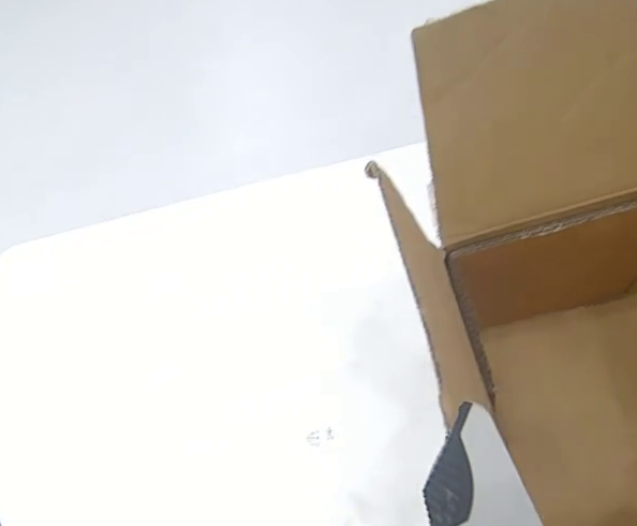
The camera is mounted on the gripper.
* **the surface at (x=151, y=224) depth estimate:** 0.588 m
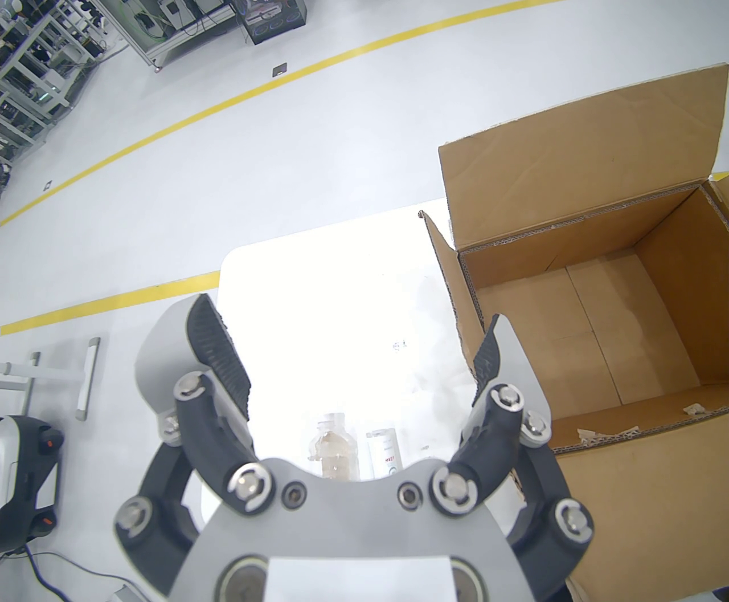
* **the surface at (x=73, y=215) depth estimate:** 2.112 m
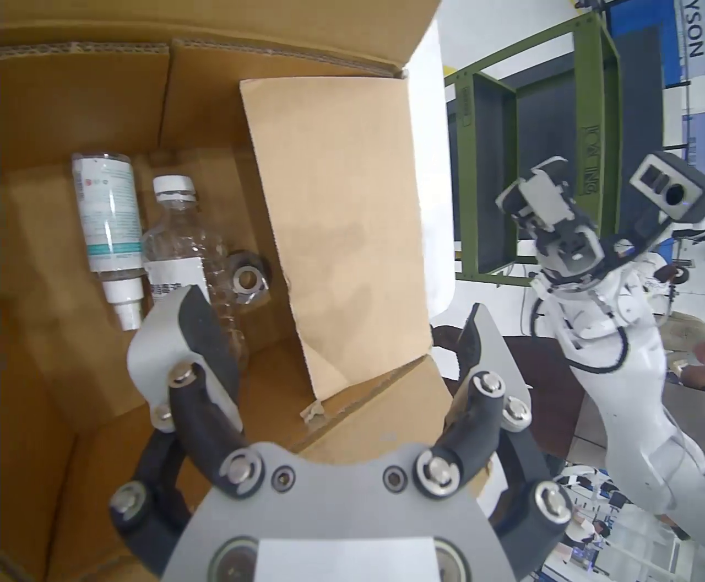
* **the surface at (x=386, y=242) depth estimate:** 0.212 m
